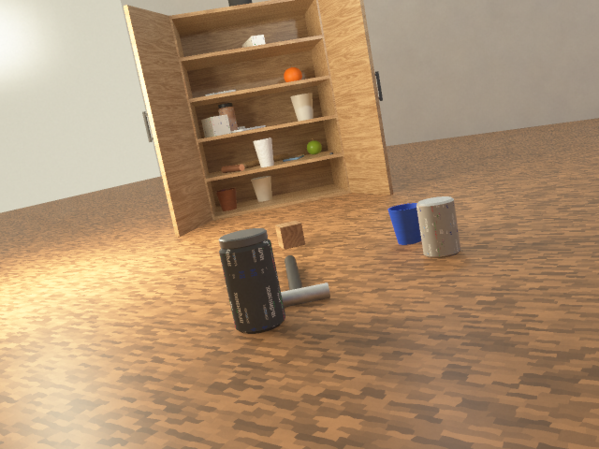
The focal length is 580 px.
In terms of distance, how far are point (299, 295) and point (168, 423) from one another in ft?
1.226

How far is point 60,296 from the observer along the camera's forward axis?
1405 mm

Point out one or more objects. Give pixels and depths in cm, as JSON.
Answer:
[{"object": "block", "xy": [290, 235], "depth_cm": 146.1}, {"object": "jar", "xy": [252, 281], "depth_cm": 87.5}, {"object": "hammer", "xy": [297, 289], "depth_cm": 99.6}, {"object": "can", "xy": [438, 227], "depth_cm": 110.3}]

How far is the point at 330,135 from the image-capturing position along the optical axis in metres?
2.407

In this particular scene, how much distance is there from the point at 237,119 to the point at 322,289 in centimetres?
162.6

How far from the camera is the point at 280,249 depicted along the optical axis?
1.477 metres

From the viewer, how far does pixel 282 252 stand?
4.723 feet

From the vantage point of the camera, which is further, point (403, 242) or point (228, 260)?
point (403, 242)

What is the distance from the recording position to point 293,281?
1058 mm

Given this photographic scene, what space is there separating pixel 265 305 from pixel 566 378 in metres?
0.445

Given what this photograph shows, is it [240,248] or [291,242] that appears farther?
[291,242]

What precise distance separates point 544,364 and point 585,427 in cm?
13.0

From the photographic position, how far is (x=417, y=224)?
4.148ft

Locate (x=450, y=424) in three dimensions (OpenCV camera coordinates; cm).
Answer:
(14.5, 19.1, 54.7)

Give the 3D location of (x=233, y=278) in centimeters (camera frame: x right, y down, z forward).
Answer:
(-10.0, 8.2, 88.0)

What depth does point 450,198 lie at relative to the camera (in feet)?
3.650

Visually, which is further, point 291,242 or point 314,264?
point 291,242

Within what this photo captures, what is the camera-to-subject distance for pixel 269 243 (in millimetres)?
893
